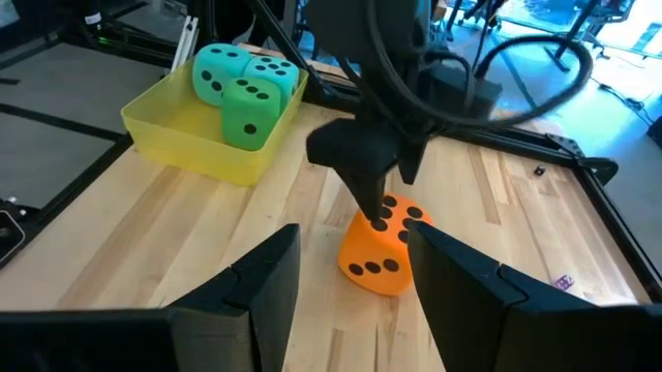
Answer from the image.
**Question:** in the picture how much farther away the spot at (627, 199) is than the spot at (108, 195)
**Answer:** 65.8 inches

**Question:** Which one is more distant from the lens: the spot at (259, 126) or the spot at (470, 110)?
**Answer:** the spot at (259, 126)

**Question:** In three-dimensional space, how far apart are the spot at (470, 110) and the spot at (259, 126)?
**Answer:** 11.9 inches

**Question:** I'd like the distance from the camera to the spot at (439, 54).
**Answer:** 9.9 inches

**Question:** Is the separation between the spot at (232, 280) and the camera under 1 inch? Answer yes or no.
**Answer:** no

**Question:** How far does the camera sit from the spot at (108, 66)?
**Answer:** 88.2 inches

